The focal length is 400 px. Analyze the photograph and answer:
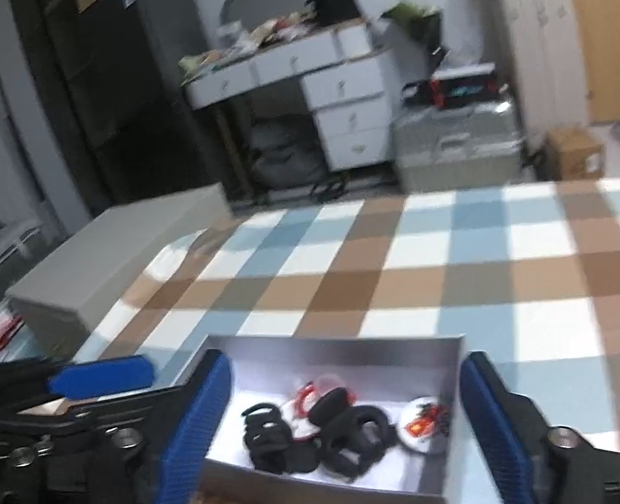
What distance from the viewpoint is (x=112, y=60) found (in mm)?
1822

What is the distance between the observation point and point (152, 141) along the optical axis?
2.036 meters

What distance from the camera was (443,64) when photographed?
57.10 inches

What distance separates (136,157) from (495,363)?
233.8cm

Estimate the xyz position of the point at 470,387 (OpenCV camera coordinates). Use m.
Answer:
(0.044, 0.038, 0.098)

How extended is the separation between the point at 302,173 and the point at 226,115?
21.77 inches

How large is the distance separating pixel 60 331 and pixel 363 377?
1.755 feet

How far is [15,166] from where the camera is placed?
253.8cm

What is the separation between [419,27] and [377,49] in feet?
0.725

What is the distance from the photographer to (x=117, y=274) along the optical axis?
0.519 m

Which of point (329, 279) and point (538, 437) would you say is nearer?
point (538, 437)

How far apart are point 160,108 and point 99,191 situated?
3.303 ft

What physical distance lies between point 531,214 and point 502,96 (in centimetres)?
101.6

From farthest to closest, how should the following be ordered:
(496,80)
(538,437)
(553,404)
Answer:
(496,80) → (553,404) → (538,437)

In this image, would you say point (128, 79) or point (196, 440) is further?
point (128, 79)

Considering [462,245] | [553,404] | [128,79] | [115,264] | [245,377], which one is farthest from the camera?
[128,79]

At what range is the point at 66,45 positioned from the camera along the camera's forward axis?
1.919m

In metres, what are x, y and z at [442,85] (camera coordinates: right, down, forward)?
(0.448, -0.575, 1.225)

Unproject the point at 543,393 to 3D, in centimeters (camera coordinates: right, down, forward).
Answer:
(14.7, 9.1, 21.0)

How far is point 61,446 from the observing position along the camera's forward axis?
0.097 meters

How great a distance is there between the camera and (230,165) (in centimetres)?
218.2

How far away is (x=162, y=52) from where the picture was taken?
5.750ft

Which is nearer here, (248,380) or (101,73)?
(248,380)
